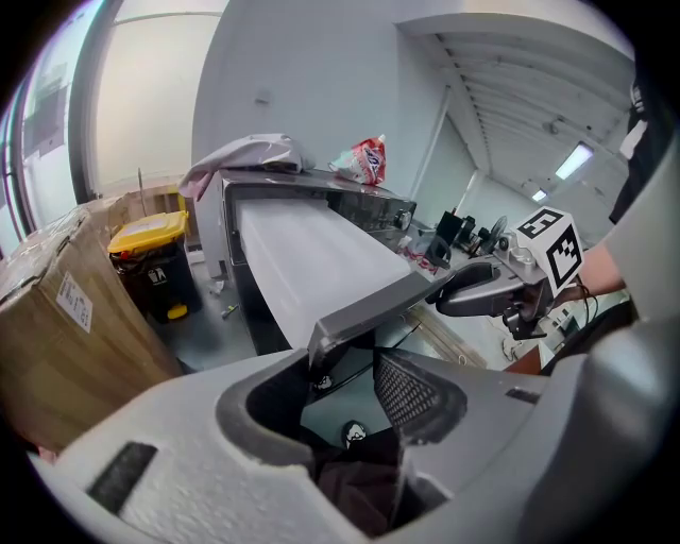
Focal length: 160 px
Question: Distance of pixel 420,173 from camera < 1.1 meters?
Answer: No

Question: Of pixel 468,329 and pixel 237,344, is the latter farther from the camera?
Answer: No

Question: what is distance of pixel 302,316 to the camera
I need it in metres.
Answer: 0.12

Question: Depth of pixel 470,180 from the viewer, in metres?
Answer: 3.43

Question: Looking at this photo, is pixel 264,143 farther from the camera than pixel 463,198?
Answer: No

